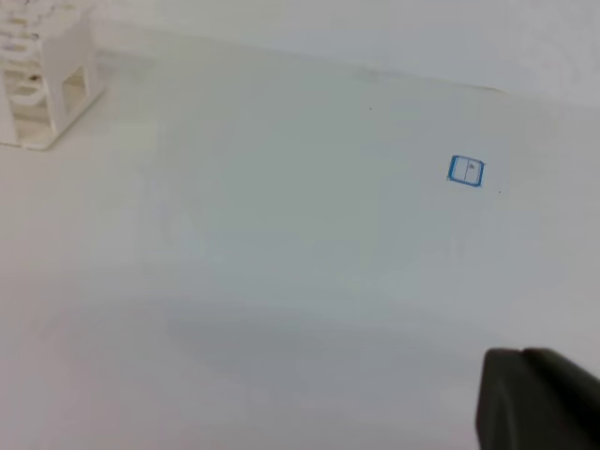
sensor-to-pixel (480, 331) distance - 335 mm
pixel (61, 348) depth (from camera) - 287 mm
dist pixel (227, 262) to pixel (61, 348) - 105 mm
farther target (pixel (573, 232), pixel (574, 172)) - pixel (574, 172)
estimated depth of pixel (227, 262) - 348 mm
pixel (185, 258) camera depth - 345 mm
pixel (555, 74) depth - 564 mm
